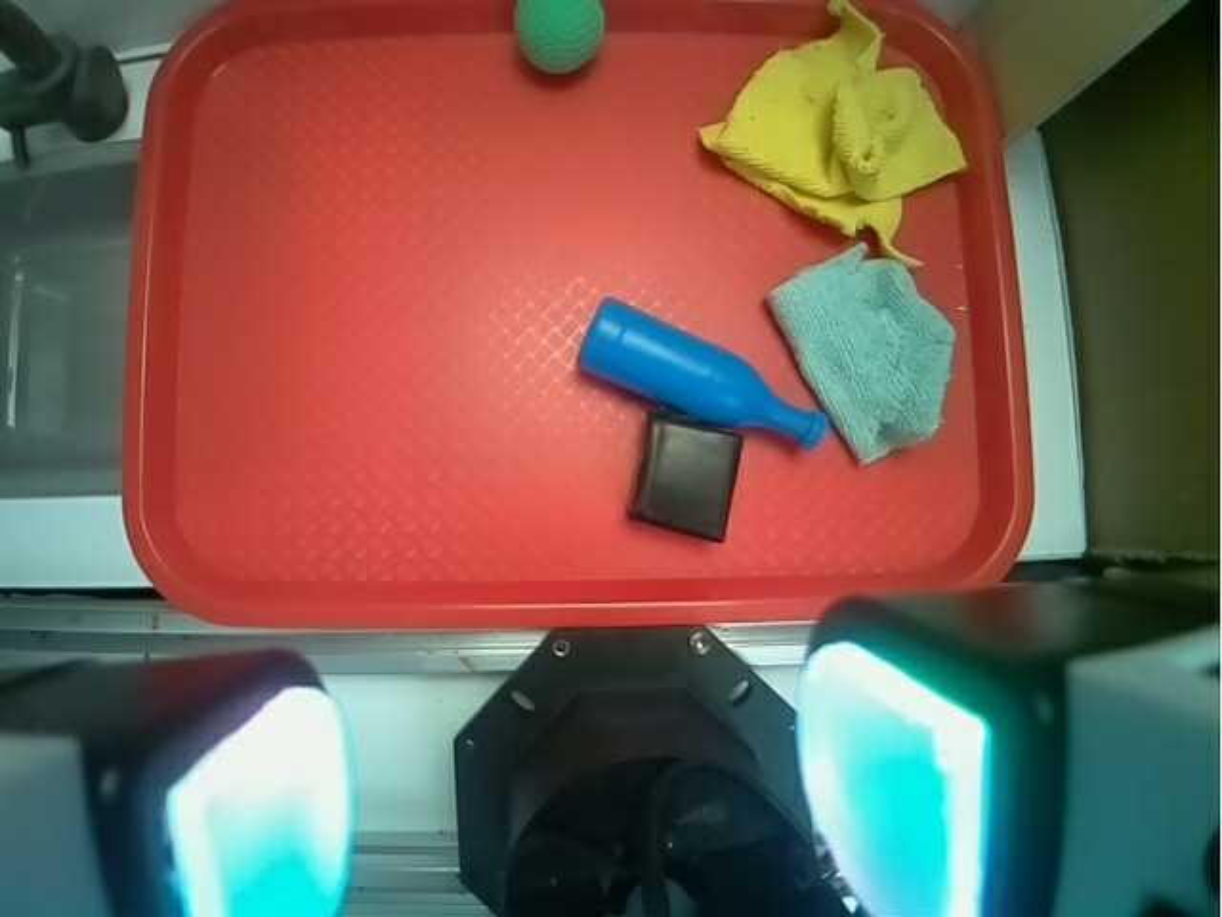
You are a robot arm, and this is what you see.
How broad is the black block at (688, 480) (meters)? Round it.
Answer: I'd say 0.04 meters.
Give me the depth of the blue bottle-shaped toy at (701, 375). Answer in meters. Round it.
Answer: The camera is 0.27 meters from the blue bottle-shaped toy at (701, 375).
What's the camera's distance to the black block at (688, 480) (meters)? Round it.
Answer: Around 0.27 meters.
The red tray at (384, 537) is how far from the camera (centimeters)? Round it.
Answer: About 28 centimeters.
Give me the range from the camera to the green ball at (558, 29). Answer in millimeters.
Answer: 264 millimeters.
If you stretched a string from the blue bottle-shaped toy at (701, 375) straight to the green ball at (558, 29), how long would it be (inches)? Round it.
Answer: Just about 6 inches.
